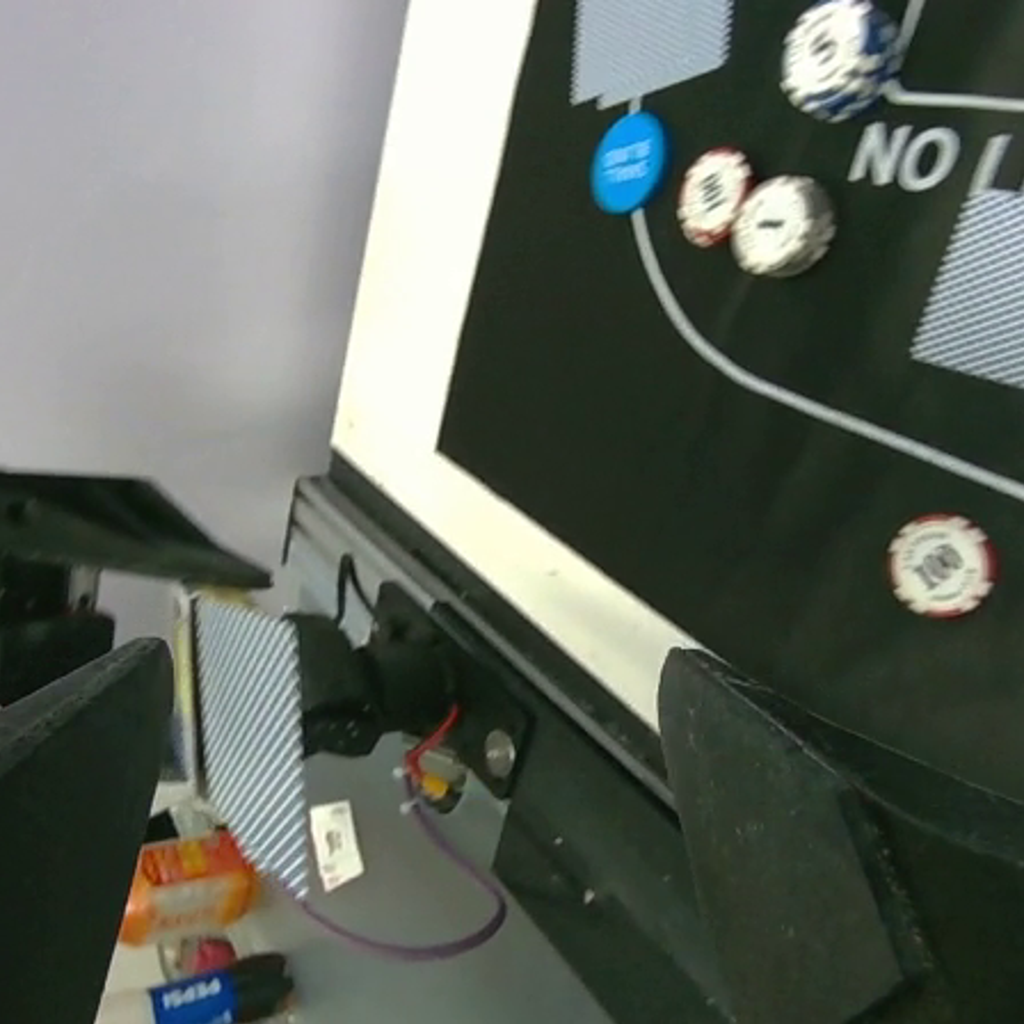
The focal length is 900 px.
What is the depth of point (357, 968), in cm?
79.4
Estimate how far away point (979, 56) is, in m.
0.330
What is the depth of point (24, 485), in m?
0.295
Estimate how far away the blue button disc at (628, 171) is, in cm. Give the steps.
Actual size ≈ 5.1 cm
Edges: (628, 115), (628, 211)
Size in pixels = 211 - 115 = 96 px
Depth = focal length * actual size / size in pixels = 900 * 5.1 / 96 = 47.8 cm
